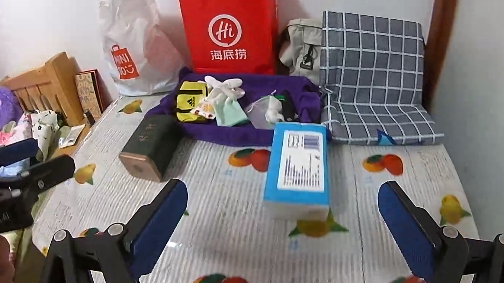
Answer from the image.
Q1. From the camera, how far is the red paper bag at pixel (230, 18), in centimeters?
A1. 50.0 cm

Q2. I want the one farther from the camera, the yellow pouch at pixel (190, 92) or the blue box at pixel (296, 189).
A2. The yellow pouch

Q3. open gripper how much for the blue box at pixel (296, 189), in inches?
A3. 3.4 in

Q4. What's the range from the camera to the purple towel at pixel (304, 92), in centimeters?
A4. 50.3 cm

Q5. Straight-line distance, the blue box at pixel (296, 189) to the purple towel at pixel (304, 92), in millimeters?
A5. 256 mm

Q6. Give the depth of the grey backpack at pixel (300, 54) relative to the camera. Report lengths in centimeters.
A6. 56.6 cm

